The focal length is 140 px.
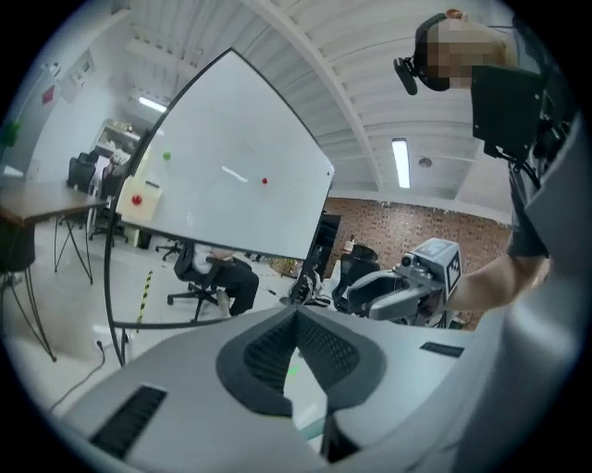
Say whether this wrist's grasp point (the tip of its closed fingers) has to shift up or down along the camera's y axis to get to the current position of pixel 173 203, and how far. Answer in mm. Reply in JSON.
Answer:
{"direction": "up", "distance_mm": 184}

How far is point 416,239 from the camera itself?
298.1 cm

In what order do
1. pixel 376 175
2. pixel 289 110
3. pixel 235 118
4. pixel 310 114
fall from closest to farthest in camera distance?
1. pixel 235 118
2. pixel 289 110
3. pixel 310 114
4. pixel 376 175

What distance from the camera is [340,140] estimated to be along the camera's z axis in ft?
9.37

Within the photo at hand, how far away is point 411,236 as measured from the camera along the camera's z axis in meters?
3.09

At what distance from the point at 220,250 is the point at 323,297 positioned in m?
2.49

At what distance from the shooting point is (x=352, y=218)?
4201mm

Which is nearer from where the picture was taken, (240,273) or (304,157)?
(304,157)

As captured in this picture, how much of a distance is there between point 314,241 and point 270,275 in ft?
8.55

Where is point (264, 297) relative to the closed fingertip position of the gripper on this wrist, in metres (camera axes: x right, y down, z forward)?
(-0.636, 1.095, 2.228)

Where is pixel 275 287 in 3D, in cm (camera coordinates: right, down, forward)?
(-53.2, 122.0, 296.9)

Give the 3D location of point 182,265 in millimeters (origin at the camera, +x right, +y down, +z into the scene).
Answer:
(-1085, 302, 1064)

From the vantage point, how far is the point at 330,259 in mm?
4327

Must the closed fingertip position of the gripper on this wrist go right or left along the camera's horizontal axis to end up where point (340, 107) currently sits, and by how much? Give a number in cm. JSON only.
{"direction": "right", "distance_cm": 66.4}

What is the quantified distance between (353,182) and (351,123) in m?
2.65

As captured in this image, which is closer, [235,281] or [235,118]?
[235,118]

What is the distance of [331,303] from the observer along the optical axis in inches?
110.76

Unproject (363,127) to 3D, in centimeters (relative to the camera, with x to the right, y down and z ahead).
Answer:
(123.7, -204.6, 218.1)

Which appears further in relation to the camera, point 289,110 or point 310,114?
point 310,114

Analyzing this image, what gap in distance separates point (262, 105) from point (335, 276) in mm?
3677

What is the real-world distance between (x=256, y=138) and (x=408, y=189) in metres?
4.36

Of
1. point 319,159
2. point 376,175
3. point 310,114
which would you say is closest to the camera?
point 319,159

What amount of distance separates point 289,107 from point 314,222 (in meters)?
1.03

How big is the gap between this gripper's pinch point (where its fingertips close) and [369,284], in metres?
0.17

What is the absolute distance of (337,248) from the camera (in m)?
4.29

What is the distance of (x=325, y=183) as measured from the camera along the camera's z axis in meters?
1.41

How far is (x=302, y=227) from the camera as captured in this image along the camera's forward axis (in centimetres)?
125.3
